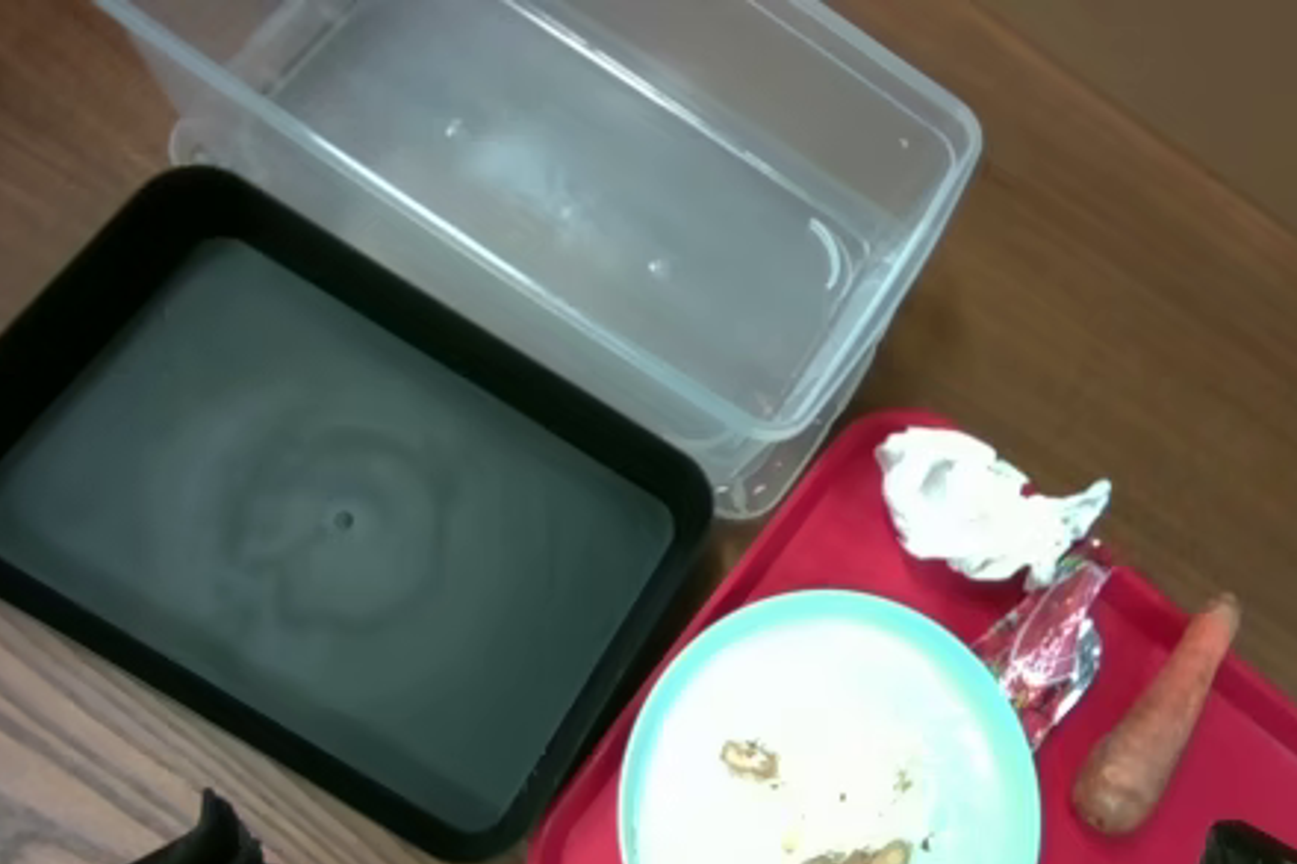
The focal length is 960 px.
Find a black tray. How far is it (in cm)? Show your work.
Pixel: (246, 467)
Endpoints: (14, 324), (621, 698)
Size in the image = sqrt((621 - 14)**2 + (698 - 324)**2) = 713 px
Real size ~ 27.8 cm
Depth = focal length * real size / size in the image = 960 * 27.8 / 713 = 37.4 cm
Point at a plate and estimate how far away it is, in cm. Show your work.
Pixel: (829, 676)
Endpoints: (620, 818), (1039, 818)
Size in the image = 1039 - 620 = 419 px
Real size ~ 18.3 cm
Depth = focal length * real size / size in the image = 960 * 18.3 / 419 = 41.9 cm
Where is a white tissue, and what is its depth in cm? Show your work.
Pixel: (980, 526)
Endpoints: (886, 479), (1076, 542)
Size in the image = sqrt((1076 - 886)**2 + (542 - 479)**2) = 200 px
Real size ~ 9.0 cm
Depth = focal length * real size / size in the image = 960 * 9.0 / 200 = 43.2 cm
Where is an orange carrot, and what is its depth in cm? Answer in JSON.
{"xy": [1124, 779], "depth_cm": 41.9}
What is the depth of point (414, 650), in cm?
40.1
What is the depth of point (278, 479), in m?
0.407
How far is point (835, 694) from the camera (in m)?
0.425
